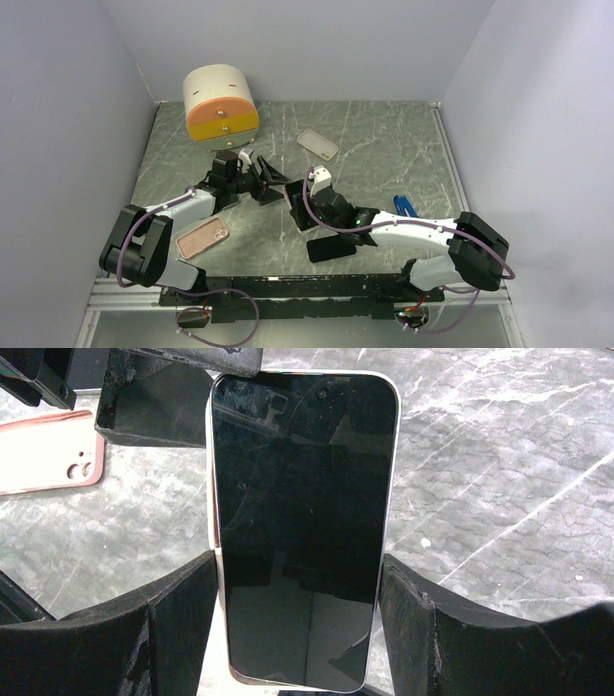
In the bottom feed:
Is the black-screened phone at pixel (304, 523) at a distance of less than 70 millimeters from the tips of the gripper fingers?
Yes
